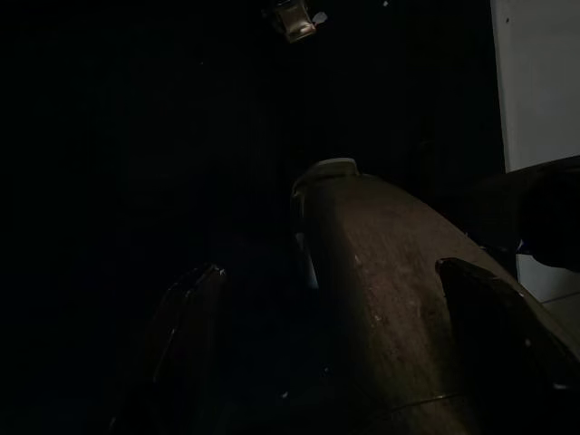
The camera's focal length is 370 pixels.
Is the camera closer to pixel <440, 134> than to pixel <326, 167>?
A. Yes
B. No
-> B
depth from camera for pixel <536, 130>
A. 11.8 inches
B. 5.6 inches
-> A
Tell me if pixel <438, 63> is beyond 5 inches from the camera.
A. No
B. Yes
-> B
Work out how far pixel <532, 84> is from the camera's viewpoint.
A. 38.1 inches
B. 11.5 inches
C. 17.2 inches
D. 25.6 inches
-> B
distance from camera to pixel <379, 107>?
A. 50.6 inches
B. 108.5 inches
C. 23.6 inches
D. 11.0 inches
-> D
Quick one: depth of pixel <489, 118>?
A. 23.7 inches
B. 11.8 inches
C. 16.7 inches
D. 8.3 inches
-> B
